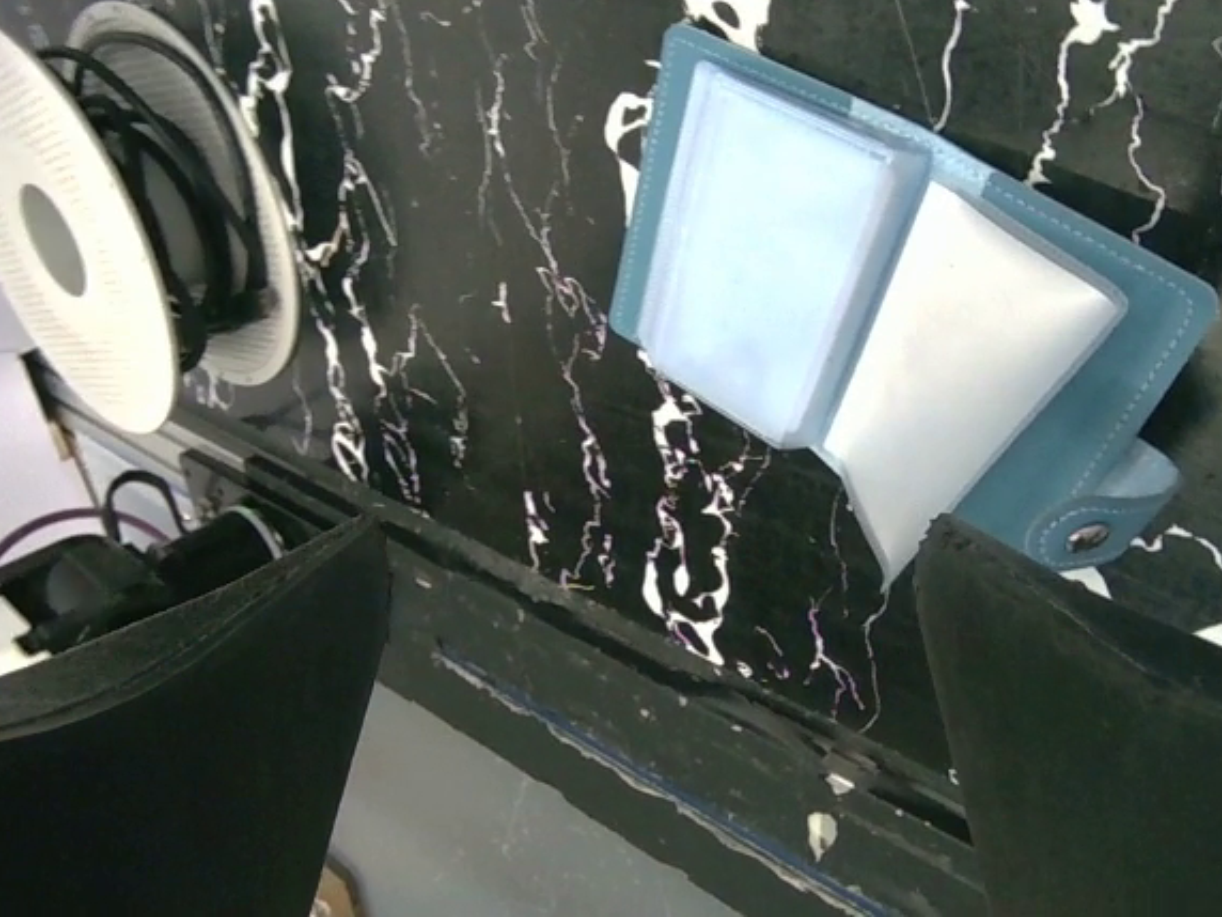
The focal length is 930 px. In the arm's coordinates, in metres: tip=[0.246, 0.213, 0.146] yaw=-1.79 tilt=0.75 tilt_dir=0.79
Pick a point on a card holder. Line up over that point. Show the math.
Card holder: at (915, 323)
Spot straight below the gripper: (941, 312)
Offset right in the picture ≈ -0.007 m
Offset up in the picture ≈ -0.007 m
Picture right, in the arm's axes = (cos(yaw), sin(yaw)) = (cos(-1.79), sin(-1.79)) = (-0.217, -0.976)
Picture up, in the arm's axes = (-sin(yaw), cos(yaw)) = (0.976, -0.217)
Move = offset right · picture right + offset up · picture up = -0.007 · (-0.217, -0.976) + (-0.007) · (0.976, -0.217) = (-0.005, 0.008) m
New position = tip + move = (0.246, 0.213) + (-0.005, 0.008) = (0.241, 0.221) m
Length of the move = √((-0.005)² + 0.008²) = 0.009 m
Lined up before moving (within 0.02 m)? 0.009 < 0.02, so yes
